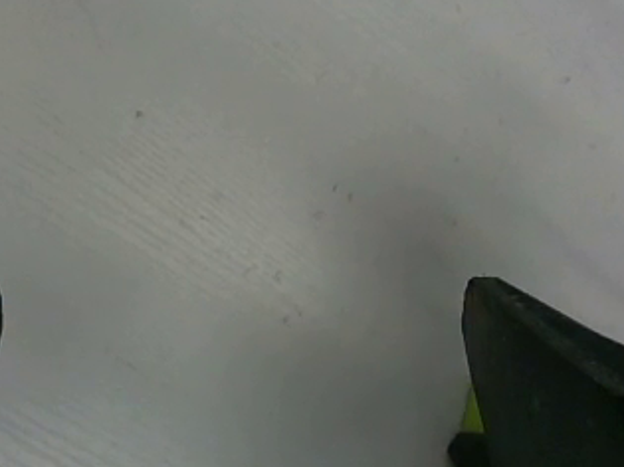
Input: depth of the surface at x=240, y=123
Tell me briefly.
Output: Maybe 30.8 centimetres.
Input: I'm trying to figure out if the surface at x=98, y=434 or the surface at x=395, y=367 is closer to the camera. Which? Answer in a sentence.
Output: The surface at x=98, y=434 is in front.
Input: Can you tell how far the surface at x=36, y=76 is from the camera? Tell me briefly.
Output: Estimated at 27.7 centimetres.
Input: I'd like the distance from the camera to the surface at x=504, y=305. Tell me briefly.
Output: Estimated at 13.0 centimetres.
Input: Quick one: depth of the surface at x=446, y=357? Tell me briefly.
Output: Close to 34.7 centimetres.
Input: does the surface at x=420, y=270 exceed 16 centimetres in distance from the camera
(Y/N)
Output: Y
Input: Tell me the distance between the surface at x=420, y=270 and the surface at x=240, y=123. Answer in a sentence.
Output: I'd say 10.2 centimetres.
